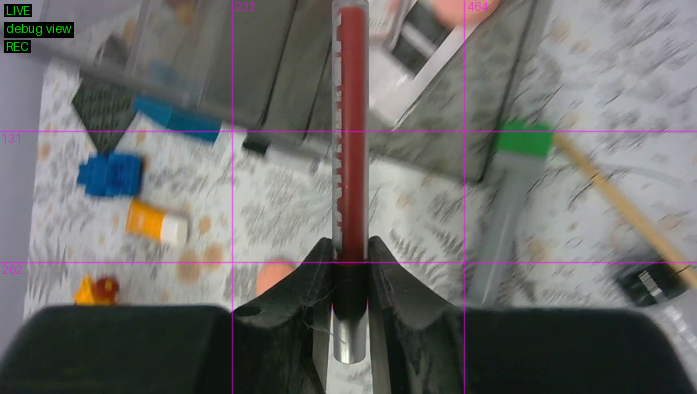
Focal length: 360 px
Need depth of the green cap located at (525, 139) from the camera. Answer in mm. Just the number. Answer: 234
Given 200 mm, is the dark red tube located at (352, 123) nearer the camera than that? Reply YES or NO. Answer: YES
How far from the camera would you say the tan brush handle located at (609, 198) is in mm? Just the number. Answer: 234
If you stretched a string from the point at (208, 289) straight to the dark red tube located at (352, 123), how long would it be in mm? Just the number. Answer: 334
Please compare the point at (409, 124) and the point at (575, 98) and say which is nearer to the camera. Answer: point at (575, 98)
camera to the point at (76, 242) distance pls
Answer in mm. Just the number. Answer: 515
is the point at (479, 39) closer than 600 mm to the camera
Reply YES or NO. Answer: YES
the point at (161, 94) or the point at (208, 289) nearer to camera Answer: point at (161, 94)
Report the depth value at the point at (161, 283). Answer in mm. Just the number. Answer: 425
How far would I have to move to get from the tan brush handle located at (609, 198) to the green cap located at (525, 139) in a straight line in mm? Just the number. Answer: 69
